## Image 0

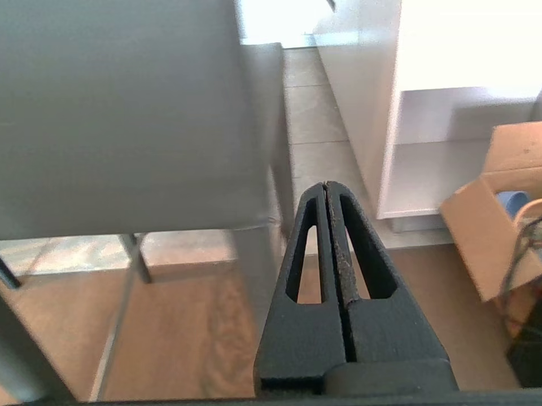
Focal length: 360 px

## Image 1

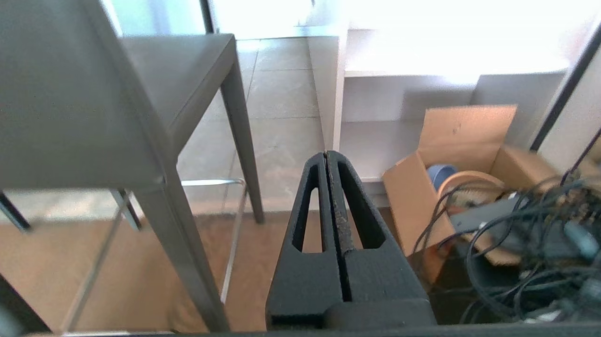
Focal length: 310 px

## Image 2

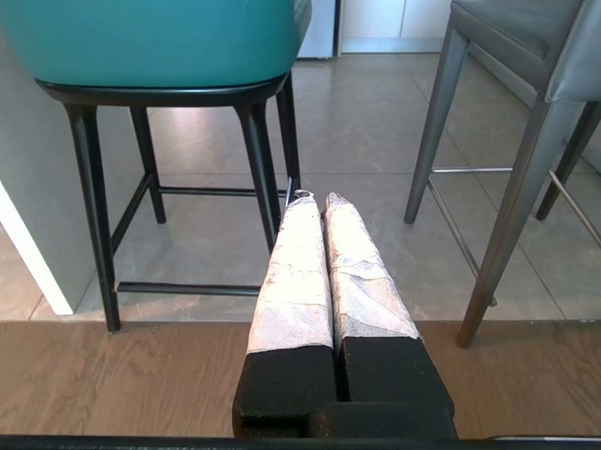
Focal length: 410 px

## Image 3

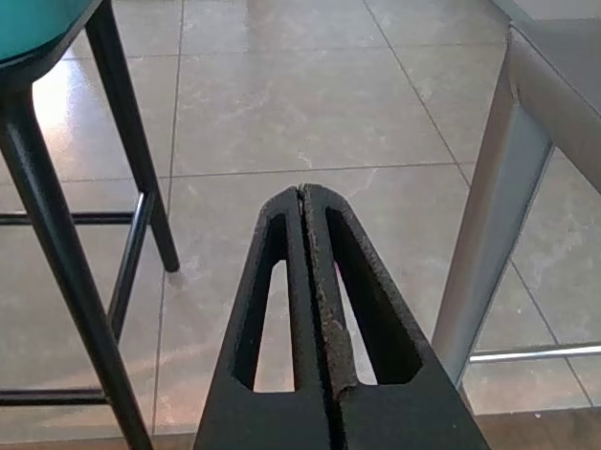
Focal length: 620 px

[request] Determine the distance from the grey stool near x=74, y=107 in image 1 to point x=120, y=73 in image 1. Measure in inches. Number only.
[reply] 2.1
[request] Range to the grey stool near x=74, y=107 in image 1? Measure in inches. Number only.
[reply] 10.1
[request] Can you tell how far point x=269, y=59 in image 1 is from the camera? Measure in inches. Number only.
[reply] 81.3
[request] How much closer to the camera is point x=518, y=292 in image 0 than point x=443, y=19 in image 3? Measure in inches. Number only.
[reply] 51.2
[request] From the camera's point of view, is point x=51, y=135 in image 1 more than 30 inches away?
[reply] No.
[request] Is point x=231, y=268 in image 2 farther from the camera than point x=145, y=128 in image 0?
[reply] Yes.
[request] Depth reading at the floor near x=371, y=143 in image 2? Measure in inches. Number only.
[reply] 62.0
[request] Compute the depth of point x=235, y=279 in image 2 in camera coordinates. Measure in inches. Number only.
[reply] 40.5
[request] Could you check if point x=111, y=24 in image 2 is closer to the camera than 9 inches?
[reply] No.
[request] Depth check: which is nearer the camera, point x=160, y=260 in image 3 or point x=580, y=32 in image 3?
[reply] point x=580, y=32 in image 3
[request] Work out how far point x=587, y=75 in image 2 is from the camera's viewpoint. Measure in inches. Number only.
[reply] 21.2
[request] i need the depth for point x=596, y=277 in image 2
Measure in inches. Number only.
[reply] 41.3
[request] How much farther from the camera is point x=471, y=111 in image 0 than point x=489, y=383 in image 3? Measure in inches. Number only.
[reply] 7.1
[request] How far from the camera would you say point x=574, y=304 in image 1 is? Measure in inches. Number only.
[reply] 16.9
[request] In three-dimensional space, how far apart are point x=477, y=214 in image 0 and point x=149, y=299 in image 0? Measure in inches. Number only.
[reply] 32.5
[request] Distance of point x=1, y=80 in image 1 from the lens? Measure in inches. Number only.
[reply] 9.5
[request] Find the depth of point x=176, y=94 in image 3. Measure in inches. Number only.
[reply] 62.4
